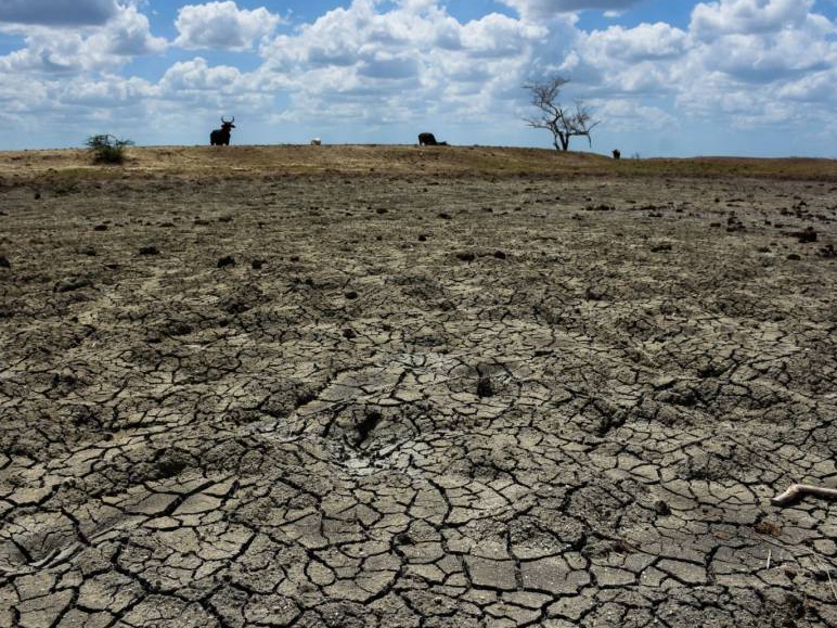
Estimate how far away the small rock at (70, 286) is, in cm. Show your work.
Edge pixels: (54, 288), (91, 282)
True size ≈ 38.1 cm
Size in pixels = sqrt((91 - 54)^2 + (288 - 282)^2) = 37 px
Focal length ≈ 740 px
Depth = focal length * true size / size in pixels = 740 * 38.1 / 37 = 762.0 cm
